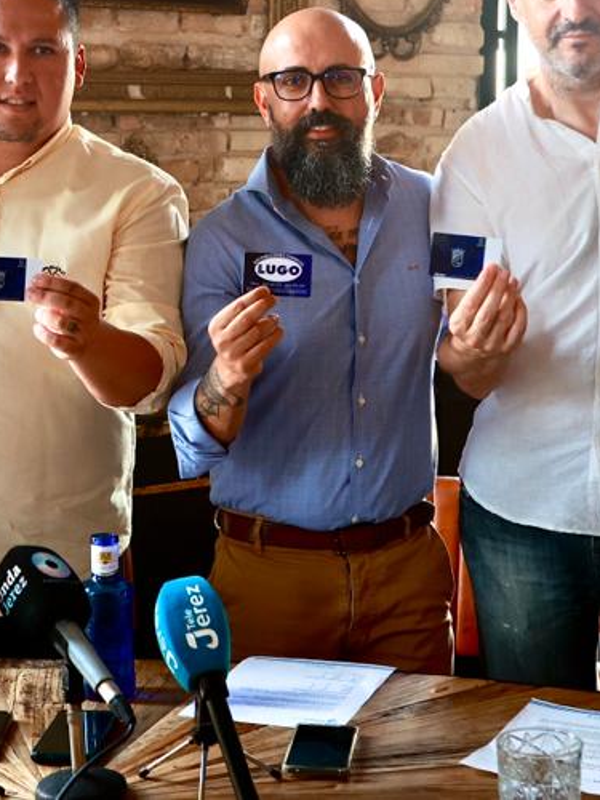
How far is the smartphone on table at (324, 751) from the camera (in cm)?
205.7
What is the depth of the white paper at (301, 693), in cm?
231.4
